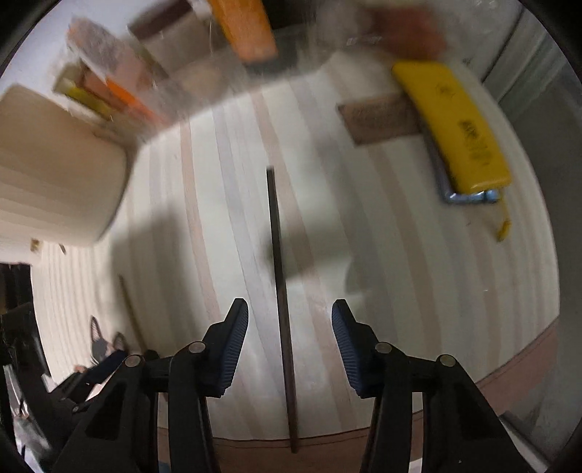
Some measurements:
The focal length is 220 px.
Estimate the distance between the camera and point [164, 81]. In cm, please.
13.6 cm

Does point [211, 182] lie beyond 35 cm of the camera?
No

Can you measure point [162, 303] to point [449, 282], in cm?
23.1 cm

